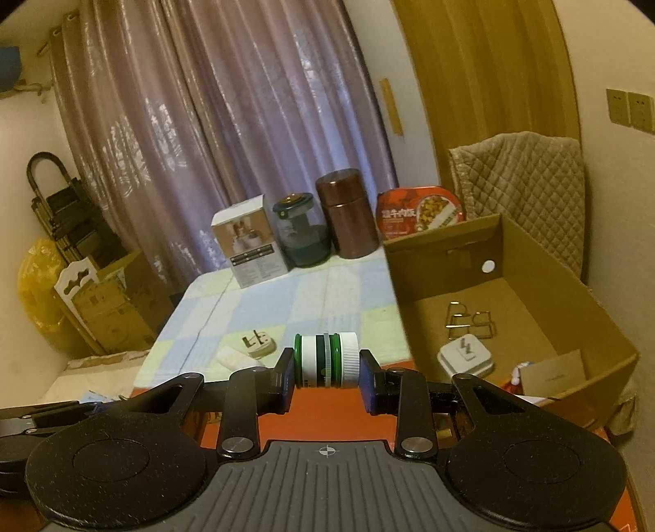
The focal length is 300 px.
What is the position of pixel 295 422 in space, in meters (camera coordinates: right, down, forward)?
(-0.042, 0.197, 0.404)

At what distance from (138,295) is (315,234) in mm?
963

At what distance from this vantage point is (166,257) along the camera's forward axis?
6.028ft

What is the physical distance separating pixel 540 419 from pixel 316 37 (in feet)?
5.471

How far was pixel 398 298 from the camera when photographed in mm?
537

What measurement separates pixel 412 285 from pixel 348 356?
41.2 cm

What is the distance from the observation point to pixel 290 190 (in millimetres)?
1609

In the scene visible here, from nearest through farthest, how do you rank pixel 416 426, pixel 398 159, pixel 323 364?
1. pixel 416 426
2. pixel 323 364
3. pixel 398 159

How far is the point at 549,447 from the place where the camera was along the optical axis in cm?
4.7

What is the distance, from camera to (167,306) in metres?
1.410

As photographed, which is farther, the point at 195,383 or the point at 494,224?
the point at 494,224

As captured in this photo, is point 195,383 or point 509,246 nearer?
point 195,383

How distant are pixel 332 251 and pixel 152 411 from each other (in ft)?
2.420

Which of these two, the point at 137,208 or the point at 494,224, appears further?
the point at 137,208

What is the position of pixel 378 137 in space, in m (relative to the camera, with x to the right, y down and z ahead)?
(0.269, -0.738, 1.412)

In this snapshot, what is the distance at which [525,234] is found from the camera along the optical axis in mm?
375

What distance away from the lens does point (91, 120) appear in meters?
1.327

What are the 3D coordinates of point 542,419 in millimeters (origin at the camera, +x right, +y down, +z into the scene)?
(54, 34, 57)

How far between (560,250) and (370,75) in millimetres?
1137

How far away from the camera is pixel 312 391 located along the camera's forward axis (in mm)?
444

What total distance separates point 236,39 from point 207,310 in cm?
139.9

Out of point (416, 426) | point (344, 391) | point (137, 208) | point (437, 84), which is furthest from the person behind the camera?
point (137, 208)

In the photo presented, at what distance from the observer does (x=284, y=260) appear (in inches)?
29.70
